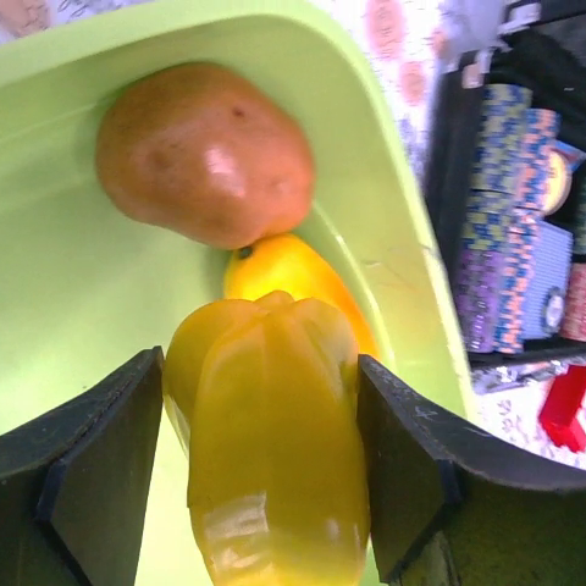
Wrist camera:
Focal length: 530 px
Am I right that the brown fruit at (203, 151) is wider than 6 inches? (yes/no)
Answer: No.
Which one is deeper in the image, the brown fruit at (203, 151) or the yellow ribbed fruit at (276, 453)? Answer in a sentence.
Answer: The brown fruit is deeper.
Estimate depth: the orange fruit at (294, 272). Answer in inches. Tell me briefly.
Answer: Roughly 9.2 inches.
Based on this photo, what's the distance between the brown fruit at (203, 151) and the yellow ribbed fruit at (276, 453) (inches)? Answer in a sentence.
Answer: My estimate is 4.5 inches.
